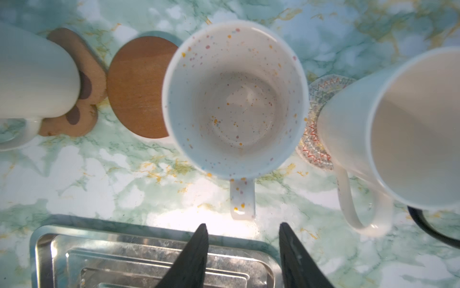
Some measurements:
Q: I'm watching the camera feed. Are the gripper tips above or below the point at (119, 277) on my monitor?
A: Above
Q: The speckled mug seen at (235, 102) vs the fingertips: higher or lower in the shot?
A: Higher
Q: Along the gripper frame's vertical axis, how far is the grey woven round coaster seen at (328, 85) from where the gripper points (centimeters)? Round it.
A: 6 cm up
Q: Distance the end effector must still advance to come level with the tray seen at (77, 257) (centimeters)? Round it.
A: Around 7 cm
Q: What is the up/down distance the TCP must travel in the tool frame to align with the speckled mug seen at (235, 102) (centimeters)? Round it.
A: 4 cm up
